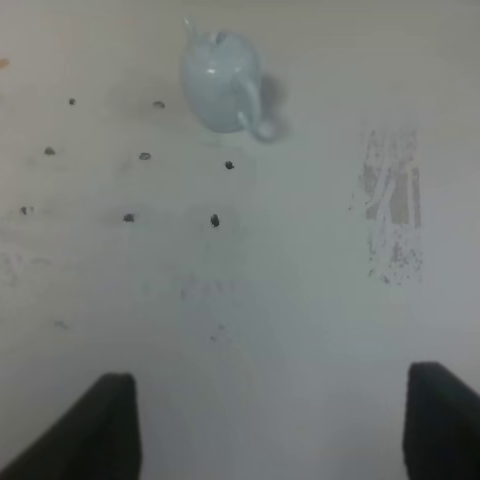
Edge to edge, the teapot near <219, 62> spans 7.1 centimetres.
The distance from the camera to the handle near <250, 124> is 53.8 centimetres.
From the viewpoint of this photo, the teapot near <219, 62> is 50.1 centimetres away.
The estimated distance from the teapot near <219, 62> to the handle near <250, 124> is 6.2 centimetres.
